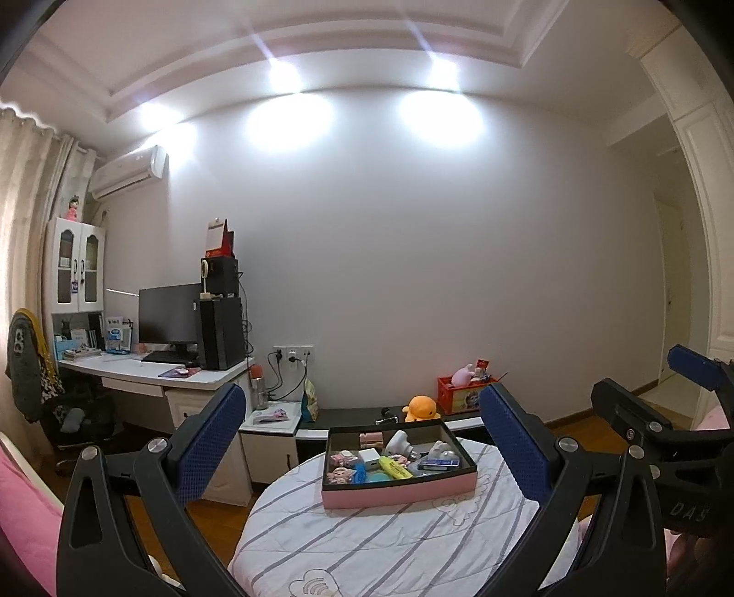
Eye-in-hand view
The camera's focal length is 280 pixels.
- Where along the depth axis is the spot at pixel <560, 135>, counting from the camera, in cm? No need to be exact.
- Depth: 163 centimeters.
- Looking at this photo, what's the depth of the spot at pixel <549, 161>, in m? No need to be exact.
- I'd say 1.63 meters.
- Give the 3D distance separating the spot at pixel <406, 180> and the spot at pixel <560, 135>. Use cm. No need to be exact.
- roughly 156 centimeters
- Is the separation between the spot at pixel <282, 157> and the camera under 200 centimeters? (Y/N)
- Y
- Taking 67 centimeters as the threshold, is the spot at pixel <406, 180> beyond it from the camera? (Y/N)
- Y
